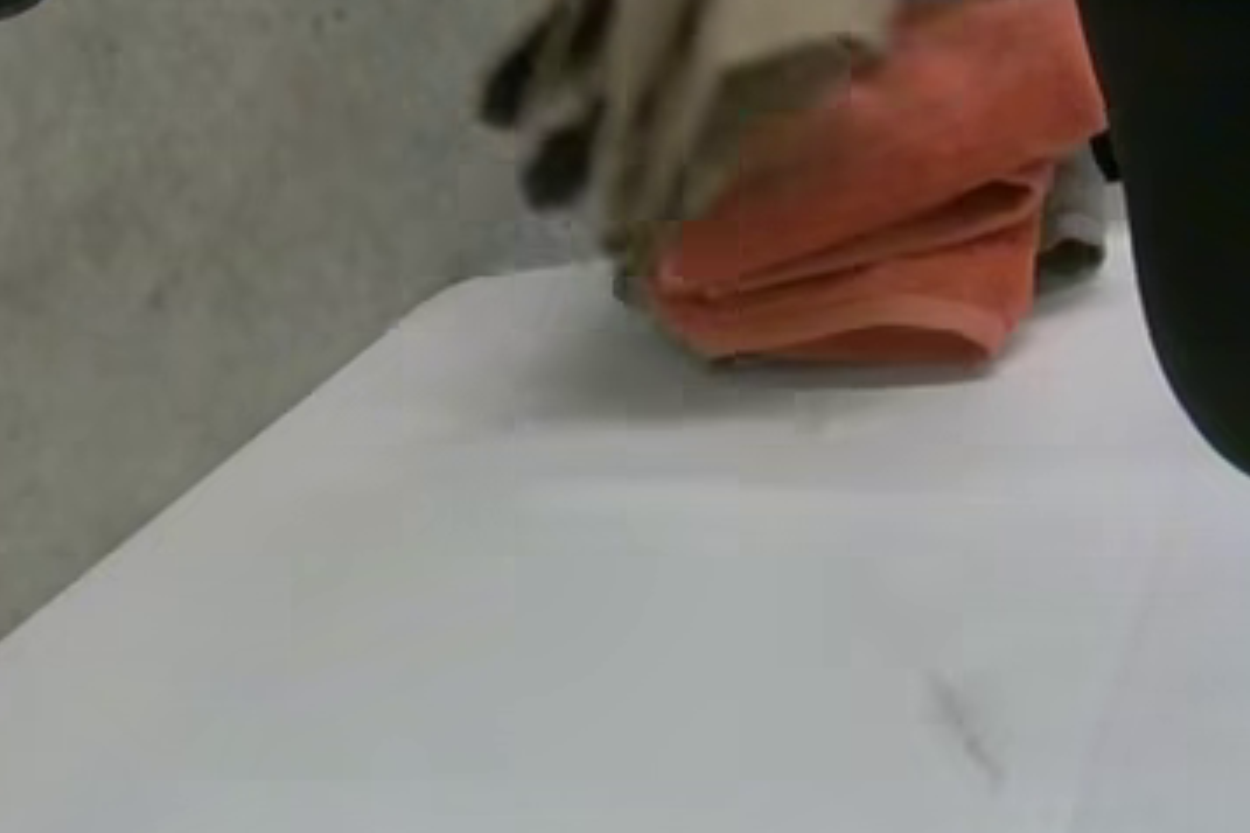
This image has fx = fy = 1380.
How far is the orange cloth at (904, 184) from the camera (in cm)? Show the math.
Physical size ≈ 12.2 cm
Endpoints: (825, 105), (1028, 308)
Apparent size = √((1028 - 825)² + (308 - 105)²) = 287 px
Depth = focal length × physical size / apparent size = 1380 × 12.2 / 287 = 58.7 cm
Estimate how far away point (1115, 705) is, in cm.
37.9
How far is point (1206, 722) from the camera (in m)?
0.361
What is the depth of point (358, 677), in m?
0.535
